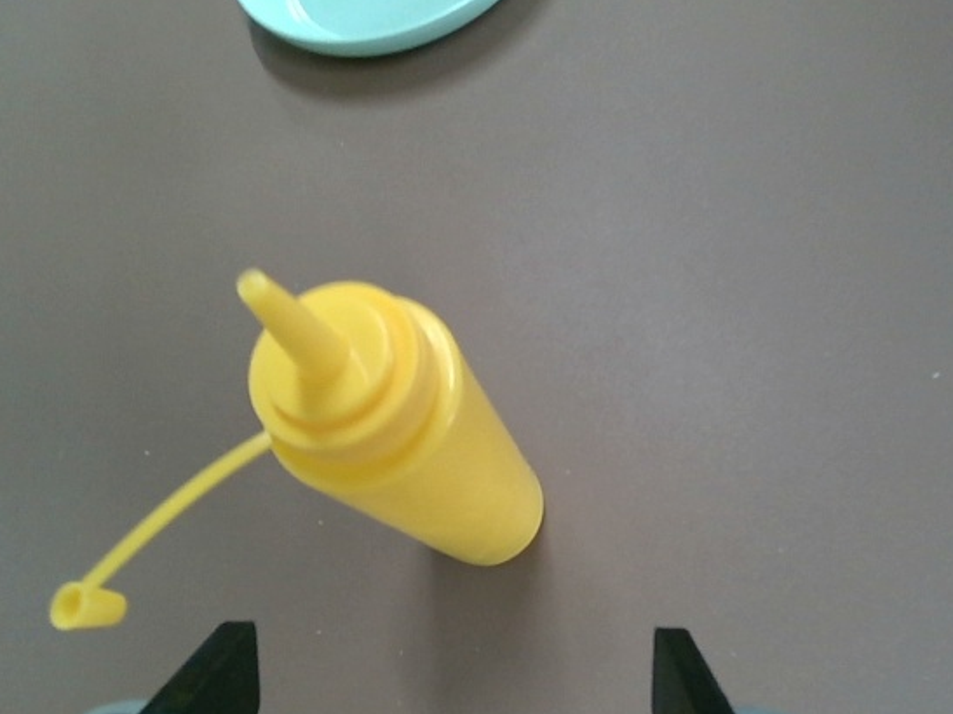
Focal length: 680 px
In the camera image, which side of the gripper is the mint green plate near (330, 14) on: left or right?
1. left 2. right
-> 1
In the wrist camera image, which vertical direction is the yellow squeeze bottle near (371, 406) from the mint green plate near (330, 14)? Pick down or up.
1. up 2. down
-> 2
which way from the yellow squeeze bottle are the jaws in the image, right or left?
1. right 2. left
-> 1
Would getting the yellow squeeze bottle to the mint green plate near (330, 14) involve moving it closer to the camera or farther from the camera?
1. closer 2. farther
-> 2
